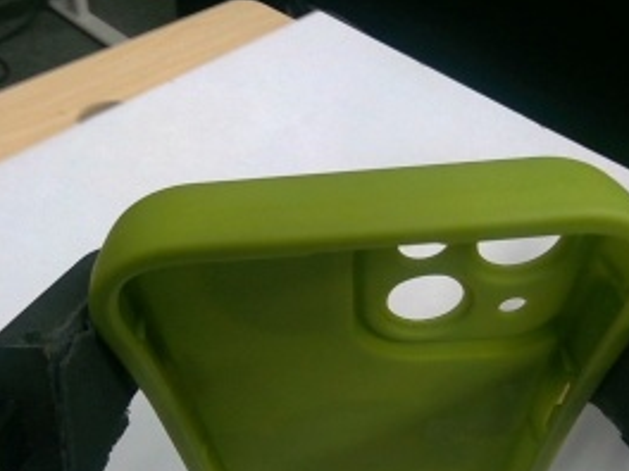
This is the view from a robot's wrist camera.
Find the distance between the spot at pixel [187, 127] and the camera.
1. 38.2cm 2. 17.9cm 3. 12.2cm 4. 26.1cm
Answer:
1.
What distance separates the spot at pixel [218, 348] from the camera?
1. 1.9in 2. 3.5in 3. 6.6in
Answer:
2.
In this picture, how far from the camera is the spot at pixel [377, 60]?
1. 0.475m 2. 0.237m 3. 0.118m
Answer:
1.
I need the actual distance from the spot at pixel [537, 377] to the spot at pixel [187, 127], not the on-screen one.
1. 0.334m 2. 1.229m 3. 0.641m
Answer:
1.
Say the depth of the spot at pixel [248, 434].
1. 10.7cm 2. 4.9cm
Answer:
1.
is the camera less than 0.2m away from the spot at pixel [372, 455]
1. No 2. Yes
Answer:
2.
